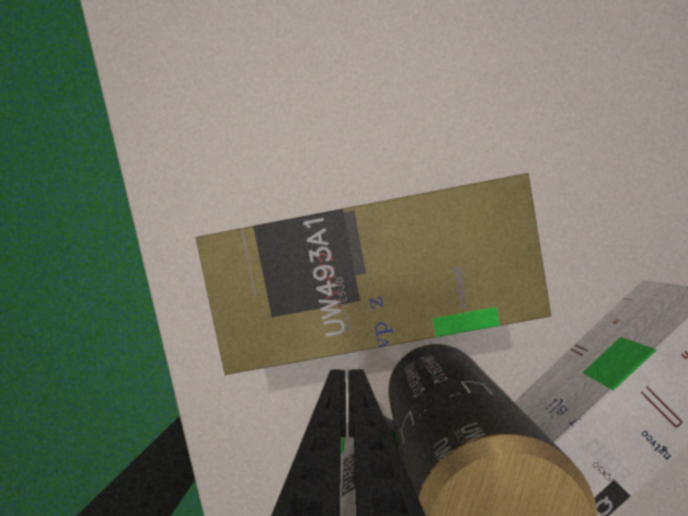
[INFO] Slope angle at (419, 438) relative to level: 90 deg
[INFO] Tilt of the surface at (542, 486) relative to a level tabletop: 0 deg
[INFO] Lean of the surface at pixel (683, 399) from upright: 90 deg
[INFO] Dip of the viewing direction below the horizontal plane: 87 deg
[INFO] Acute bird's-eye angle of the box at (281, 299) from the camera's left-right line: 11 deg
